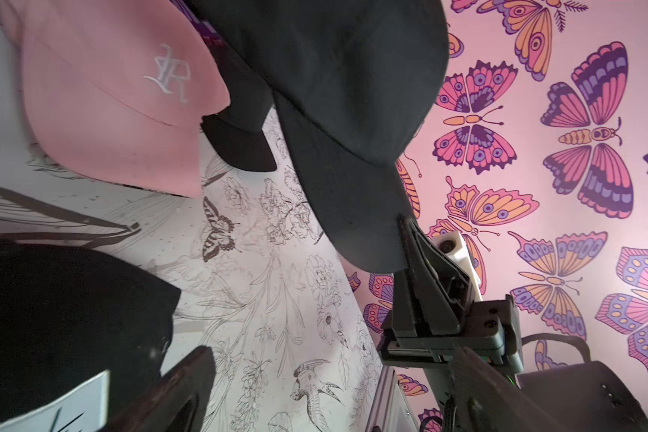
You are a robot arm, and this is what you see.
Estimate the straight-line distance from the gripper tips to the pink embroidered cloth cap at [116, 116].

Around 11.3 inches.

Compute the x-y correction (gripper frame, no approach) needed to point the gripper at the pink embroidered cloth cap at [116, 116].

Left 8.1 inches and up 2.5 inches.

